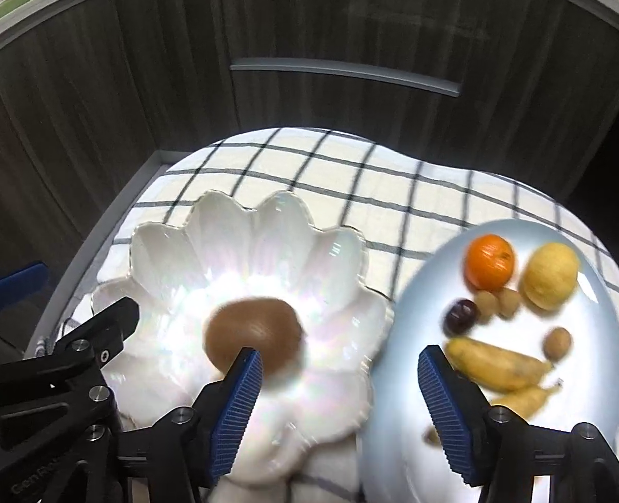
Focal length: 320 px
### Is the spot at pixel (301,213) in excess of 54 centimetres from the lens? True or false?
false

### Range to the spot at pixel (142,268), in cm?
roughly 21.7 centimetres

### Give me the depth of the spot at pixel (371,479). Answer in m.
roughly 0.152 metres

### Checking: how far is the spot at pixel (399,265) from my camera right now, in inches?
roughly 10.6 inches

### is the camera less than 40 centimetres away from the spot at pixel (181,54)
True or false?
false

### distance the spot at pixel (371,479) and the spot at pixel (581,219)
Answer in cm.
roughly 84.0 centimetres

